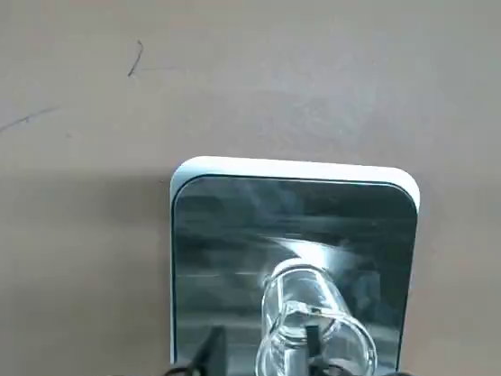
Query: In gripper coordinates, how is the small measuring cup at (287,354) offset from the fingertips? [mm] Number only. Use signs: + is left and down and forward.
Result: (-9, 5, -4)
